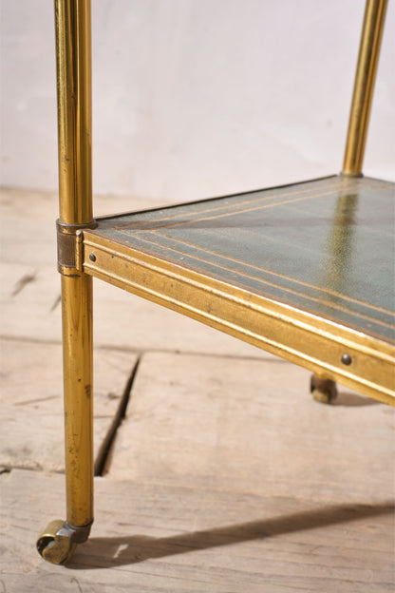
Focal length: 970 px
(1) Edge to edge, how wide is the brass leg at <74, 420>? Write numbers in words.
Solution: Fifteen millimetres
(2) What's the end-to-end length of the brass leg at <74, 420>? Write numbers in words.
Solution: One hundred sixty-nine millimetres
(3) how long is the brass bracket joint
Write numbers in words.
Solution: Twenty-eight millimetres
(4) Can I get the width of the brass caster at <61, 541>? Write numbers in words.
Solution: Twenty-four millimetres
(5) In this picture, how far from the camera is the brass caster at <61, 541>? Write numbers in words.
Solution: Five hundred eighty-six millimetres
